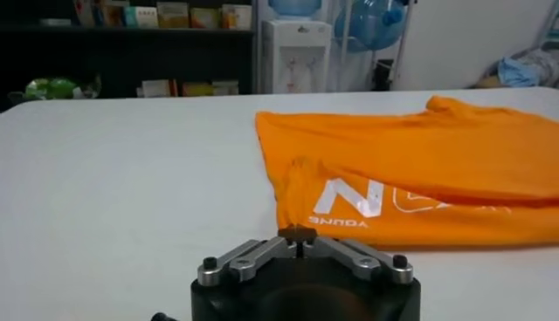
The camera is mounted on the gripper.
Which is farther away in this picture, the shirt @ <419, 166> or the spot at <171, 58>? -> spot at <171, 58>
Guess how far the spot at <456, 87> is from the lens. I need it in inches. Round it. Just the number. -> 85
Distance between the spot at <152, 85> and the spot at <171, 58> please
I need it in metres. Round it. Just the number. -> 0.19
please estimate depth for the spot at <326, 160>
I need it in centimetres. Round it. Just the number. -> 36
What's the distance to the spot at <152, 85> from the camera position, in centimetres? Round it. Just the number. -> 154
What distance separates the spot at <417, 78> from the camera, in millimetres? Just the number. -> 2055
